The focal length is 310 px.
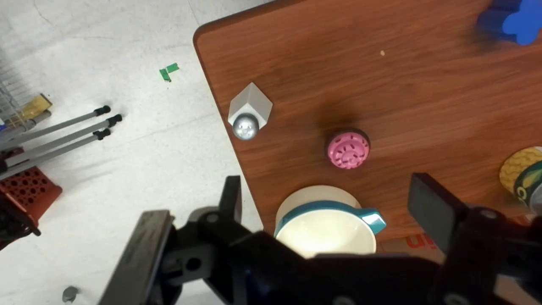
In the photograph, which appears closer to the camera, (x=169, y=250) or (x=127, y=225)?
(x=169, y=250)

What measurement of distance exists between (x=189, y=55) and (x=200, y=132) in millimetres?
283

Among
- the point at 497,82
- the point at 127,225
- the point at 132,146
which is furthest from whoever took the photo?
the point at 127,225

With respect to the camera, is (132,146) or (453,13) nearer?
(453,13)

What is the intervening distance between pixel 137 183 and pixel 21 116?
1.513ft

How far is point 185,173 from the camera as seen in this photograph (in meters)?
1.260

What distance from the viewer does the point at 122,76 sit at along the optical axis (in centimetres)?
107.3

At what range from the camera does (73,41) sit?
1.020 meters

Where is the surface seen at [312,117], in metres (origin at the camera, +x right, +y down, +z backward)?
(0.049, -0.041, -0.363)

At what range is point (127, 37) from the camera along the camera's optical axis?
101.2cm

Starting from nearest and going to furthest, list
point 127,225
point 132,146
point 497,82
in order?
point 497,82
point 132,146
point 127,225

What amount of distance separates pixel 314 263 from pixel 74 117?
1308mm

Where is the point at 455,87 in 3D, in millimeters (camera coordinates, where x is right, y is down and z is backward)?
(202, -71, -339)

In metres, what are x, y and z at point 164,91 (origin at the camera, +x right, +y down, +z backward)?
(-0.376, -0.218, -1.096)

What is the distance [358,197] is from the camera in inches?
16.34

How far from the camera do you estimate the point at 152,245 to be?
0.096 metres

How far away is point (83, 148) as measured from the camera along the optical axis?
3.983 feet

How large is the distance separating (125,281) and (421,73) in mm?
342

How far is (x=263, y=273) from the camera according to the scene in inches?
3.23

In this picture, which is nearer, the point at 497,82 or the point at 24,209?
the point at 497,82

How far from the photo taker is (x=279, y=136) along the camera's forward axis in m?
0.376

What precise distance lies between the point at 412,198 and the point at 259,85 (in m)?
0.228

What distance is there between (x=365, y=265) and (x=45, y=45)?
1.276 metres
